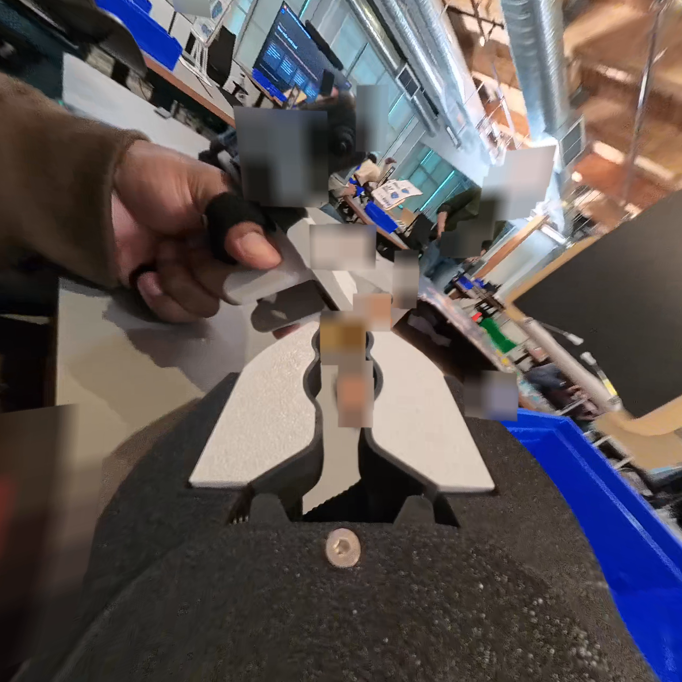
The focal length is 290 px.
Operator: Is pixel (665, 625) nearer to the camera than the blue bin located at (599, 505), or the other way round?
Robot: pixel (665, 625)
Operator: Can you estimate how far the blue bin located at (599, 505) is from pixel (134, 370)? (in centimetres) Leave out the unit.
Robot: 56.2
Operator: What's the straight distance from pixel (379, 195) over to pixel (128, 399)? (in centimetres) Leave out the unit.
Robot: 325.3
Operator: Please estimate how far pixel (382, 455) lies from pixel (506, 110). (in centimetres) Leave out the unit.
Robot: 651.4
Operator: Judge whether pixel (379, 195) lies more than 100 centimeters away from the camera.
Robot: yes
